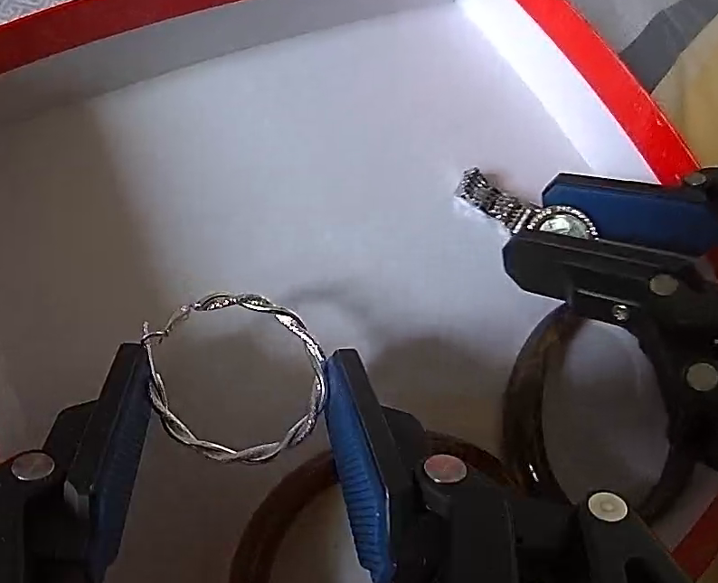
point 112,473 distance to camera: 79mm
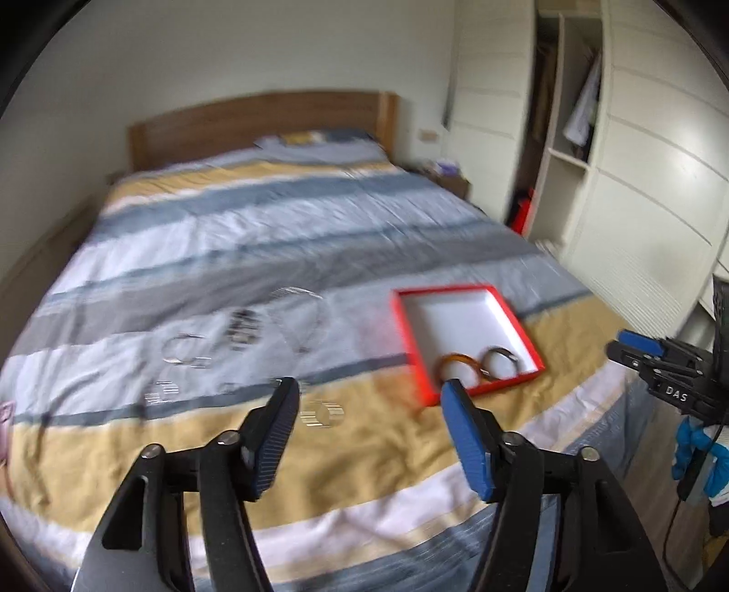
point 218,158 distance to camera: 1236mm
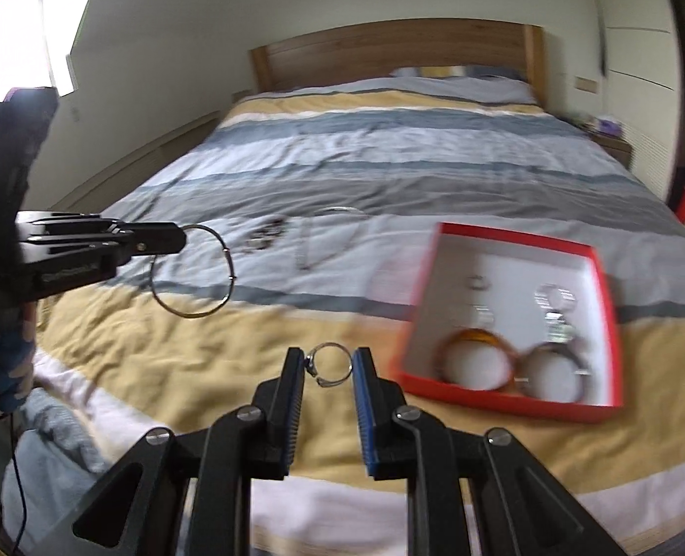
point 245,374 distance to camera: 270mm
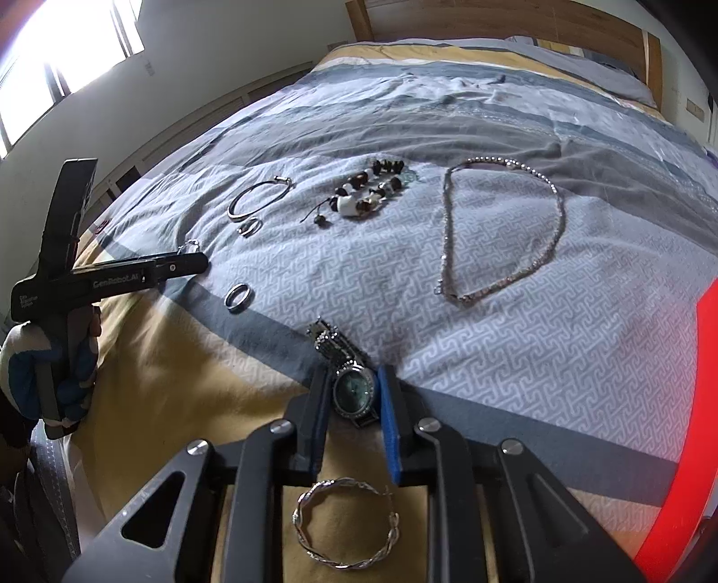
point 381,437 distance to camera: 98mm
